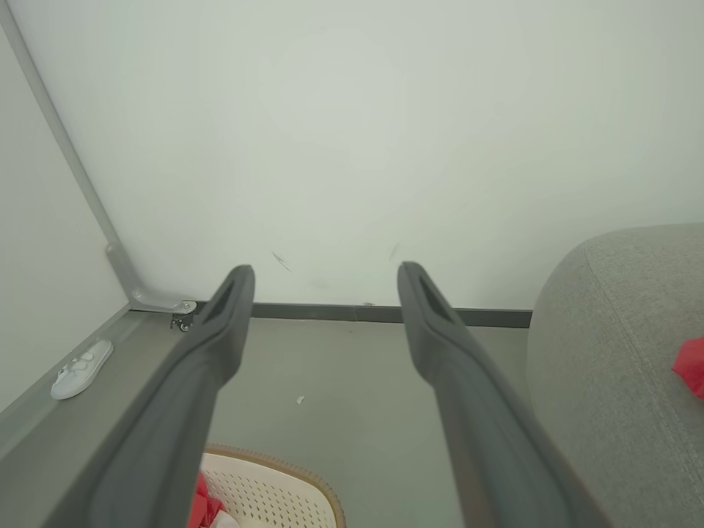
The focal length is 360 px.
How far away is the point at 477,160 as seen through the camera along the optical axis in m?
0.61

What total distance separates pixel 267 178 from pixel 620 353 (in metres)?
0.59

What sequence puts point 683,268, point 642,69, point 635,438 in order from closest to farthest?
point 635,438
point 683,268
point 642,69

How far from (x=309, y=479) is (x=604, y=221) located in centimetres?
58.6

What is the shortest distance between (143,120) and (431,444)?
79.7cm

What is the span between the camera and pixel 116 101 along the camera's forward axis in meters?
0.68

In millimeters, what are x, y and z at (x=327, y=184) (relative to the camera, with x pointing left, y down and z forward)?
(47, -150, 686)

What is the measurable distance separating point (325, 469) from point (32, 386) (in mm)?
624

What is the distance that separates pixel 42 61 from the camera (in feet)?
2.16

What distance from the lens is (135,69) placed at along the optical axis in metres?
0.63

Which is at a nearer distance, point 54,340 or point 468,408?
point 468,408

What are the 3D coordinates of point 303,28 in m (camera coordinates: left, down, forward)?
(0.075, -0.362, 0.551)

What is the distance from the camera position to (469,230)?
684 millimetres

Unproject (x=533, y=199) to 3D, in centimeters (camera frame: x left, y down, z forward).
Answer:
(-29.1, -10.6, 63.0)

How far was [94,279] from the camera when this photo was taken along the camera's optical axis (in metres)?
0.81

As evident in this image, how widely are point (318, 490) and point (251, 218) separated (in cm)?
53.1

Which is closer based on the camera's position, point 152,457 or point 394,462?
point 152,457

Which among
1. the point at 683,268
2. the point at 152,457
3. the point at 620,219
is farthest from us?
the point at 620,219

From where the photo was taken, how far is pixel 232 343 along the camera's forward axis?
86 mm

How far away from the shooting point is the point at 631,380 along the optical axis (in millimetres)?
292

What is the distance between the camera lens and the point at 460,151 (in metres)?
0.61

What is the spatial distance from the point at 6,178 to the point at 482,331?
100.1 centimetres

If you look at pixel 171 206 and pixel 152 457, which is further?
pixel 171 206
